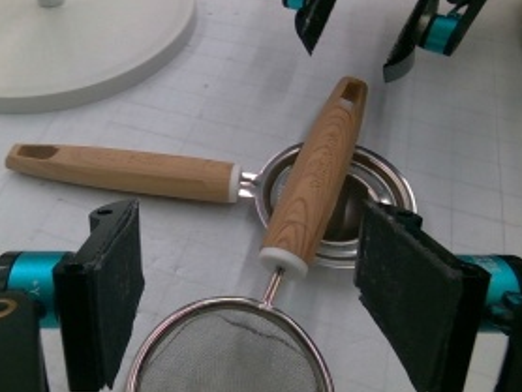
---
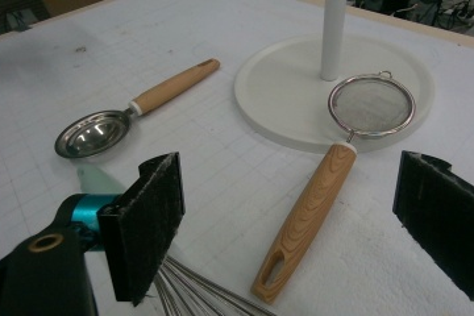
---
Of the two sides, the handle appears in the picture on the right.
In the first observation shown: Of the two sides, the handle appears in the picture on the left.
